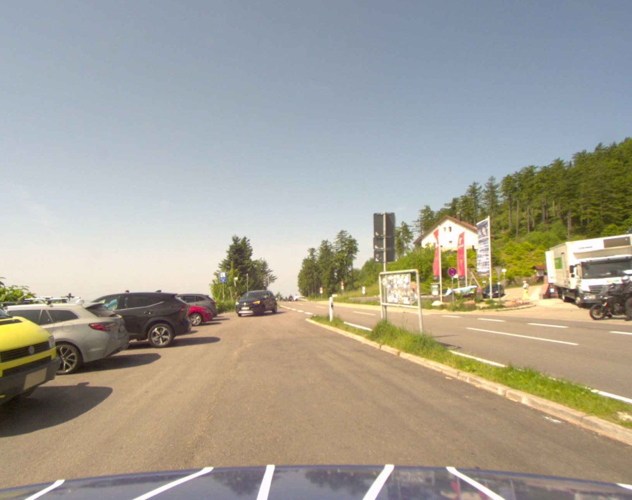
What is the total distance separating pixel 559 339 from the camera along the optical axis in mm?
11114

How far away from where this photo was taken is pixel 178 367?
7.26 m

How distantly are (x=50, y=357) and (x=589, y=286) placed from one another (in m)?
23.2

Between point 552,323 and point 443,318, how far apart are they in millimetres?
5050

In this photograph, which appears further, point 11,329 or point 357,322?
point 357,322

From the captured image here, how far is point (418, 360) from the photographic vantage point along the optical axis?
718 centimetres

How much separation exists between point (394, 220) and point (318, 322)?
742cm

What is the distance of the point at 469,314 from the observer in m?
22.3

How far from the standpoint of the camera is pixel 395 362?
7.74 m

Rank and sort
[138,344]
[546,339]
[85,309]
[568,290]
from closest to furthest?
[85,309], [138,344], [546,339], [568,290]

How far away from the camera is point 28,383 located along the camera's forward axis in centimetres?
386

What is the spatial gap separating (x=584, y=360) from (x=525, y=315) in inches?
505

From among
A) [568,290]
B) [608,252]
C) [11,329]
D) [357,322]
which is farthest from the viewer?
[568,290]

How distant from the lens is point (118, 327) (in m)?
7.12

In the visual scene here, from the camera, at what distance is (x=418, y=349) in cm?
745

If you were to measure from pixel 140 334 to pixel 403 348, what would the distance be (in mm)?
6800

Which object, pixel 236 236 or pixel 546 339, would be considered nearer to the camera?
pixel 546 339

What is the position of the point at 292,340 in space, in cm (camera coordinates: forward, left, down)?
(1109, 82, 294)

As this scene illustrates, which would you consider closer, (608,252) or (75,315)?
(75,315)

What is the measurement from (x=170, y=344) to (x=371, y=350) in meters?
5.46

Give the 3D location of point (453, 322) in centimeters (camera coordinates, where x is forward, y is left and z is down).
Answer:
(1701, -622, 340)

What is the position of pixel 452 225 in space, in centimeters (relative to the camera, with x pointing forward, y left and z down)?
(7040, -2475, -413)

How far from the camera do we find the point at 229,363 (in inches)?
299
